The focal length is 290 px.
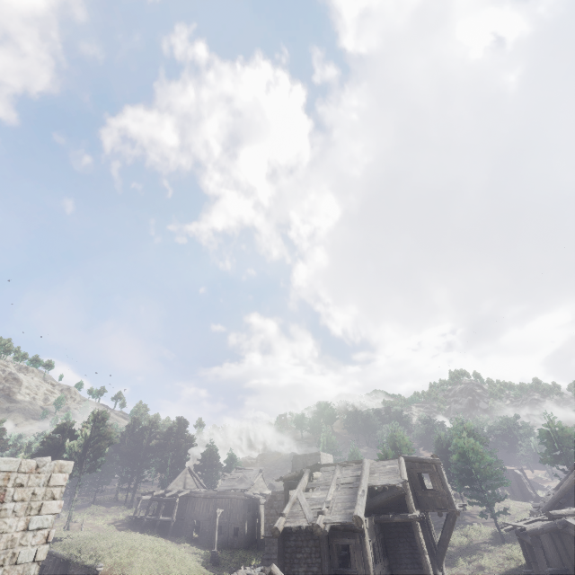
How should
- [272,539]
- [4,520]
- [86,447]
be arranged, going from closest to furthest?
1. [4,520]
2. [272,539]
3. [86,447]

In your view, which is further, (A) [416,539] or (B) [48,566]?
(B) [48,566]

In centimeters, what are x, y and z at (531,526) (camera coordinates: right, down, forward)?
(1632, 1596, 1923)

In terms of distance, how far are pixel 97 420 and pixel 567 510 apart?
52161mm

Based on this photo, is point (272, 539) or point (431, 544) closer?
point (431, 544)

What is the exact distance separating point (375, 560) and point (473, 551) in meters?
19.5

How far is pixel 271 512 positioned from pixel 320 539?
1951cm

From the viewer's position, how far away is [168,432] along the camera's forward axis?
6119 centimetres

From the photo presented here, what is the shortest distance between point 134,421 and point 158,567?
180 ft

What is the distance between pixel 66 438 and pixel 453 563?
46.4m

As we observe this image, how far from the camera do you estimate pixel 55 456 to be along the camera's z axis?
1510 inches

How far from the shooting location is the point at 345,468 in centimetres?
2083

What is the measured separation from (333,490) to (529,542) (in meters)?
13.2

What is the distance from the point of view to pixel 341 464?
2122 centimetres

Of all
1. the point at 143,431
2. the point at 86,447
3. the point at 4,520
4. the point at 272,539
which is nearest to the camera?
the point at 4,520

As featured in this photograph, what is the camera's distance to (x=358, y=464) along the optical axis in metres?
20.8

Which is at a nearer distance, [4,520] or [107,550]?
[4,520]

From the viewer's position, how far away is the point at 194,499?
41562 mm

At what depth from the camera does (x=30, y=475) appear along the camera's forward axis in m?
10.4

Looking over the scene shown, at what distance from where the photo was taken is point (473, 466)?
31.6 meters

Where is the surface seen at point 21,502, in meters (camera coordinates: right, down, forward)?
(-9.22, 7.45, 9.95)

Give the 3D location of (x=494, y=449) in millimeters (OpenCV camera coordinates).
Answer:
(28565, 22369, 39656)

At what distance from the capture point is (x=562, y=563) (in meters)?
20.3
